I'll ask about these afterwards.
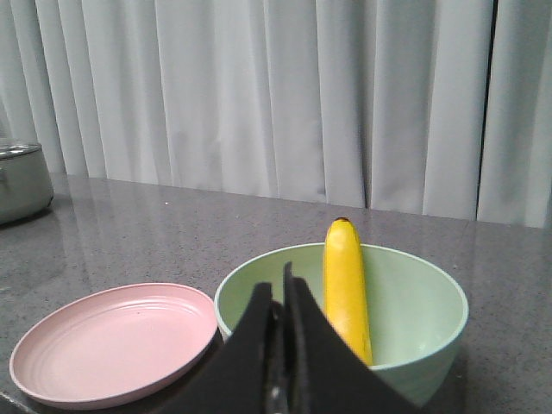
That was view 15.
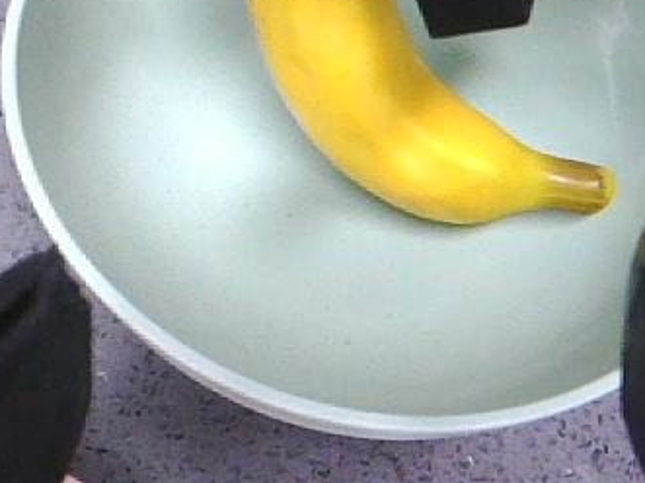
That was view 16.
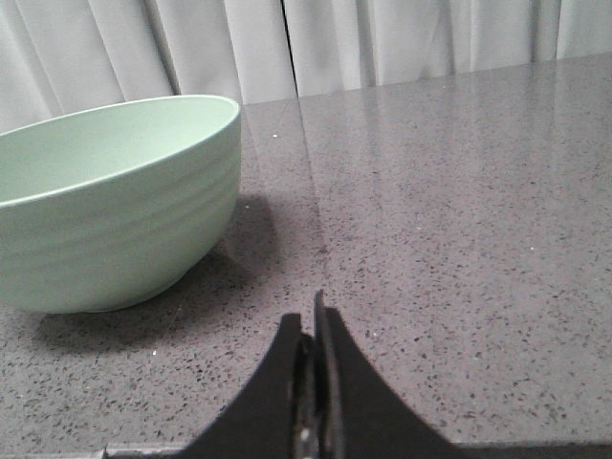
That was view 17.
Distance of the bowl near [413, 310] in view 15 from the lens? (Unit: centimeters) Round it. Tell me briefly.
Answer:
Estimated at 39 cm.
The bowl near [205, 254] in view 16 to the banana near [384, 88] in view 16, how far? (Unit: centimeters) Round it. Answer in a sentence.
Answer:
The distance is about 7 cm.
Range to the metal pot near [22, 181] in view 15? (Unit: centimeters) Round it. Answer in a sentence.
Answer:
It's about 89 cm away.
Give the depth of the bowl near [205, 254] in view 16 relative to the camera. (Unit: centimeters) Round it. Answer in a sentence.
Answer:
I'd estimate 28 cm.
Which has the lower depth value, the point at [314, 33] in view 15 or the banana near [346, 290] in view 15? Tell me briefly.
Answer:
The banana near [346, 290] in view 15, I think.
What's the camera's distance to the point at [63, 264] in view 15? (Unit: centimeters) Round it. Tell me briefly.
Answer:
Estimated at 68 cm.
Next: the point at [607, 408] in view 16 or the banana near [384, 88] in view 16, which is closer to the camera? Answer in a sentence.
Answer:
The banana near [384, 88] in view 16 is the nearer one.
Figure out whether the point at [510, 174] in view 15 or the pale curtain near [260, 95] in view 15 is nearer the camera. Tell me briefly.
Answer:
The point at [510, 174] in view 15.
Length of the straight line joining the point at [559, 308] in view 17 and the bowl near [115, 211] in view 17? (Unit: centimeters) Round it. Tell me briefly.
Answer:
Estimated: 22 cm.
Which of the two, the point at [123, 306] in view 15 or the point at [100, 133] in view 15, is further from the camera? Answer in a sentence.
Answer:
The point at [100, 133] in view 15 is deeper.
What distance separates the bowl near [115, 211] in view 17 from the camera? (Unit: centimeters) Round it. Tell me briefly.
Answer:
Roughly 22 cm.
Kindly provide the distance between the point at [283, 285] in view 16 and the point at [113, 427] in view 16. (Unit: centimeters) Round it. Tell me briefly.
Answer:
Around 6 cm, point to point.
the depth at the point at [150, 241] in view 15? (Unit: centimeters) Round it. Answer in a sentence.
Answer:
Its depth is about 75 cm.
